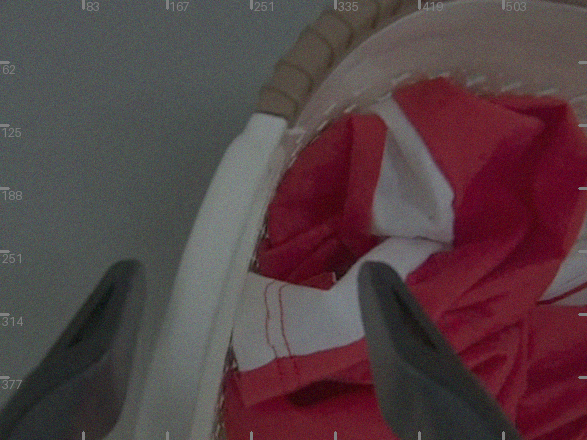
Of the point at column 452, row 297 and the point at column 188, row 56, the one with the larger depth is the point at column 188, row 56.
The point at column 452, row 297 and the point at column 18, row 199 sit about 0.177m from each other.
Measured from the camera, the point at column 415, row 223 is 0.167m away.
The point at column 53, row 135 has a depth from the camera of 0.224m.
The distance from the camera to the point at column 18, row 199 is 0.218m.
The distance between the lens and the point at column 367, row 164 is 0.158m.
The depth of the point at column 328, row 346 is 0.154m.
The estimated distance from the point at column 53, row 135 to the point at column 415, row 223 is 0.156m.
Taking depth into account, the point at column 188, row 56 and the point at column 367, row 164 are 0.121m apart.
